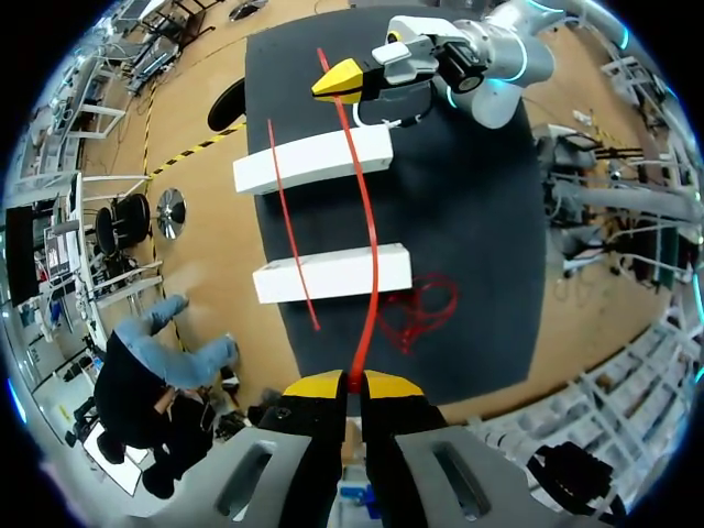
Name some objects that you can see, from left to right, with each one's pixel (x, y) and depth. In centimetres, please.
1. round metal stool base: [172, 205], 124.7 cm
2. black office chair: [231, 105], 54.7 cm
3. white rectangular block: [325, 156], 34.1 cm
4. white rectangular block: [342, 273], 38.8 cm

